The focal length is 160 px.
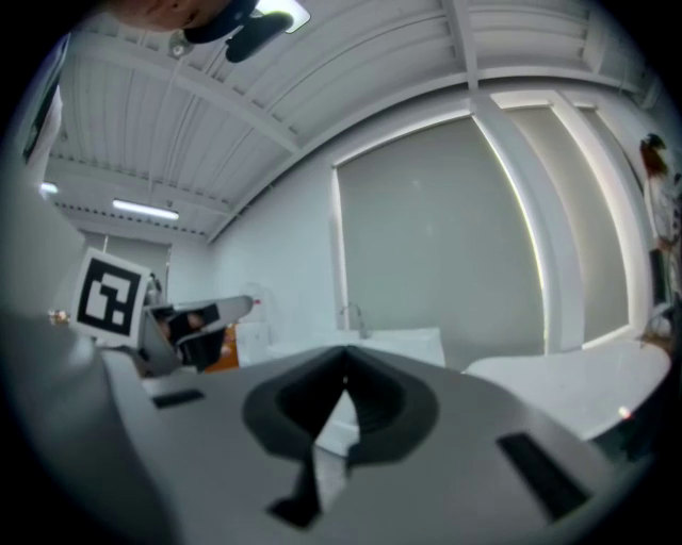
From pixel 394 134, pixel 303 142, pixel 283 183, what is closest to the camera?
pixel 394 134

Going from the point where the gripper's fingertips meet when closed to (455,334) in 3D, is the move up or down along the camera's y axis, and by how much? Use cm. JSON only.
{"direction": "down", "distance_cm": 40.3}

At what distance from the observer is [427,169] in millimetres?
1124

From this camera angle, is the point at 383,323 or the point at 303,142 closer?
the point at 383,323

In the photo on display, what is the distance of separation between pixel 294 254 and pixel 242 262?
4.414ft

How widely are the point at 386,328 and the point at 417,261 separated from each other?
0.578m

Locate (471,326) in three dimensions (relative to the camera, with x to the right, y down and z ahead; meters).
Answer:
(0.868, 0.388, 0.888)

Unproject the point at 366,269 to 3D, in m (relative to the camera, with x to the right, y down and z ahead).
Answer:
(0.192, 0.005, 1.363)

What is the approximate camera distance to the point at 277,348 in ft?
3.013

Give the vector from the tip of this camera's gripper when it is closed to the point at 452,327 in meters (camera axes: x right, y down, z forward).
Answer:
(0.763, 0.352, 0.851)

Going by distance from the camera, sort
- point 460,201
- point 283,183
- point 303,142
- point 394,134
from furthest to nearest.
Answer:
point 283,183, point 303,142, point 394,134, point 460,201

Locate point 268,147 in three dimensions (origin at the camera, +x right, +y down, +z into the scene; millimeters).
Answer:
(-914, -1477, 1563)

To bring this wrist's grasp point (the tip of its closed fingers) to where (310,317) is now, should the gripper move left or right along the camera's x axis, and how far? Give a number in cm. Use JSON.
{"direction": "left", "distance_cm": 29.8}

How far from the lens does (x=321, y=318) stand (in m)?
1.365

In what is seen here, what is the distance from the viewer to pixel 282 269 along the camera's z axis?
1723 millimetres

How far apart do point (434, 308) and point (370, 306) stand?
0.503m

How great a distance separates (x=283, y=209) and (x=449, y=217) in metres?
1.755

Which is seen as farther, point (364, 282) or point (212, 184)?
point (212, 184)

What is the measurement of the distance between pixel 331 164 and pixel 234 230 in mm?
2315

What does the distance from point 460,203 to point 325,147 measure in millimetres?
1523

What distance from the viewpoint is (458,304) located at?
953 millimetres

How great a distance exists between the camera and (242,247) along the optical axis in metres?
2.422

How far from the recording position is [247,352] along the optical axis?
148.1 cm

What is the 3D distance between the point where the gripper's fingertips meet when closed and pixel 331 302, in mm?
1237

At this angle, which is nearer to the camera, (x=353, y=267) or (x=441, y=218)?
(x=441, y=218)

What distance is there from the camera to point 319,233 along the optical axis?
1473 mm

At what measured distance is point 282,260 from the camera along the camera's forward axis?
1.739m
